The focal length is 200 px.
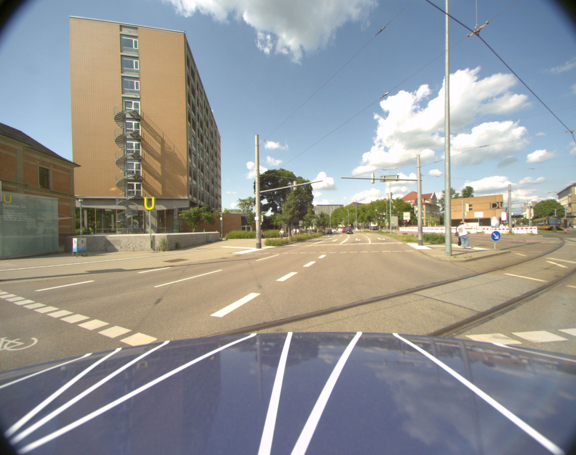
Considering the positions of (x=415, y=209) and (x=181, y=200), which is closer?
(x=415, y=209)

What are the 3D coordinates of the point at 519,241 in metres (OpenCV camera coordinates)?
(22.86, 1.34, 19.90)

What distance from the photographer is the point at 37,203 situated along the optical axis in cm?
1455

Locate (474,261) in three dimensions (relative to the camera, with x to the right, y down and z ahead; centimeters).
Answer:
(805, 146, 871)

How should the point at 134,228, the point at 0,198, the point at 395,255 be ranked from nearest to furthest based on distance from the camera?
the point at 0,198 < the point at 395,255 < the point at 134,228

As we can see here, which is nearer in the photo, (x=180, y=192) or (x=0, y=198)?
(x=0, y=198)

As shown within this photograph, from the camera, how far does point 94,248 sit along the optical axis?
1677 cm

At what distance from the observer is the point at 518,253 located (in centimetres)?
1201

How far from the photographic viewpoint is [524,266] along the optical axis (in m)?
7.94

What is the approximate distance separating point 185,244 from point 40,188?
19547 millimetres

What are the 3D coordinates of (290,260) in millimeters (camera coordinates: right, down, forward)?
(175, 1920, 11755)

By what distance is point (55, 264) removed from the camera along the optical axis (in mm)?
11554

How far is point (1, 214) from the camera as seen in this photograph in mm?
7804

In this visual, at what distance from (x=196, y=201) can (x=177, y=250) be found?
29.8 meters

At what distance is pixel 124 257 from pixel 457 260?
762 inches

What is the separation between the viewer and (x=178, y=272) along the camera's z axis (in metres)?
9.54

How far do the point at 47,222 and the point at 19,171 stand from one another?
40.6ft

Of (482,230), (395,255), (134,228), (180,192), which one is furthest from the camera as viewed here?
(180,192)

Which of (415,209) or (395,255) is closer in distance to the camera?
(395,255)

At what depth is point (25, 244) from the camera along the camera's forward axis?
13.8 meters

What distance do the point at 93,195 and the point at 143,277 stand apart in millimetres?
38918

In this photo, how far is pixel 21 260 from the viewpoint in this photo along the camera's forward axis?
13.0m

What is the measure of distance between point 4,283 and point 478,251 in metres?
23.9
